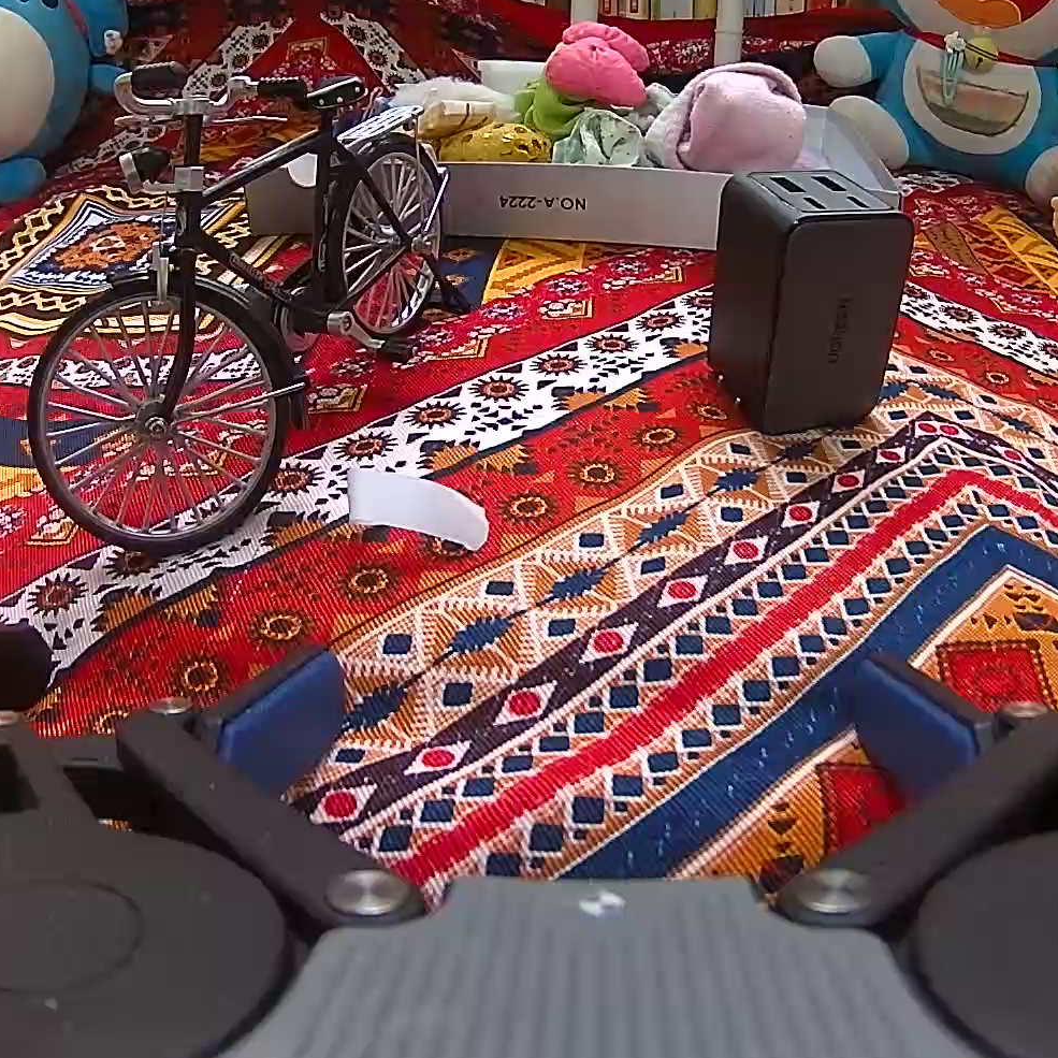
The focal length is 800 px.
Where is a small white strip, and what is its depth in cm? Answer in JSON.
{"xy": [420, 515], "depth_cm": 18.0}
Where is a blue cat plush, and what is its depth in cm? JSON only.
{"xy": [977, 12], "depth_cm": 40.6}
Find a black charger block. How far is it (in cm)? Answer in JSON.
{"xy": [806, 310], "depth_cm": 20.3}
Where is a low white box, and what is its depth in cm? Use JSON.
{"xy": [592, 199], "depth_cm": 32.0}
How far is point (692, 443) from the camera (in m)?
0.217
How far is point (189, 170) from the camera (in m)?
0.156
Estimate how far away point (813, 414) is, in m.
0.225
